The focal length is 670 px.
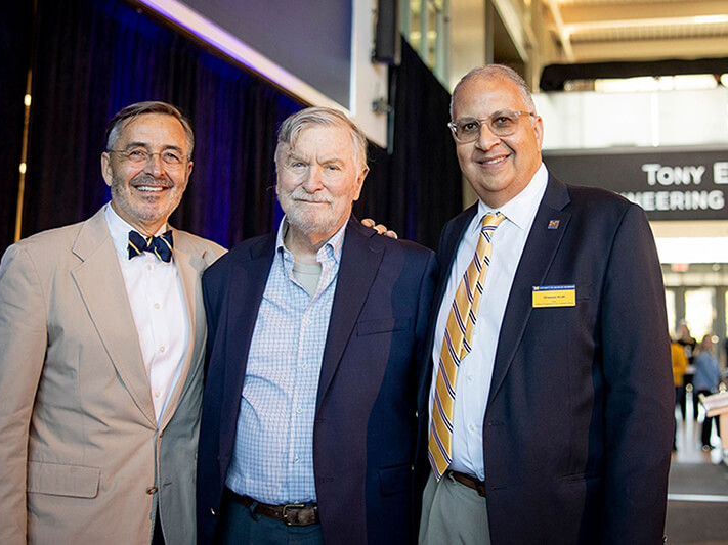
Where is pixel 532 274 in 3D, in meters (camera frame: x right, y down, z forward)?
(0.43, 0.01, 1.70)

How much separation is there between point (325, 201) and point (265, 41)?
10.4 feet

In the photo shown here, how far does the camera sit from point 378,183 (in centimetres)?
705

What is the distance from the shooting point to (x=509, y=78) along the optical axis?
6.19 ft

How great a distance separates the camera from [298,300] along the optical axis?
200 centimetres

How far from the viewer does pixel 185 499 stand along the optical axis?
1974mm

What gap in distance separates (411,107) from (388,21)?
1430mm

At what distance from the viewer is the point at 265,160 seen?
5340 mm

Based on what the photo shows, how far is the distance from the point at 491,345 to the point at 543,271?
230 mm

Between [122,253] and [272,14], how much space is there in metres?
3.28

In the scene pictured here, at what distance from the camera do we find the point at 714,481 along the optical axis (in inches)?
262

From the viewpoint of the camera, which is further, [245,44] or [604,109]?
[604,109]

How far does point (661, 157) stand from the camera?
8.35m

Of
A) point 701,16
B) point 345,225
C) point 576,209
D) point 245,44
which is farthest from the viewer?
point 701,16

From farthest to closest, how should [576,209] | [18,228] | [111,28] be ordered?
1. [111,28]
2. [18,228]
3. [576,209]

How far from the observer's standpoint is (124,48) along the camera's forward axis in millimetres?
3840

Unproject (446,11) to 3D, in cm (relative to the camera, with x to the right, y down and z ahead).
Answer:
(124, -390, 999)

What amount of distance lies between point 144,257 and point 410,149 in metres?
6.08

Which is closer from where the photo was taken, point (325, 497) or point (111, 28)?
point (325, 497)

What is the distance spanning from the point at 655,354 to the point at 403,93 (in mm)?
6370

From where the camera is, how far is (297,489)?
6.01 ft

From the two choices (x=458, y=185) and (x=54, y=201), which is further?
(x=458, y=185)

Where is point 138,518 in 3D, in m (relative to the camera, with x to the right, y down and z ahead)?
(-0.62, 0.68, 1.85)
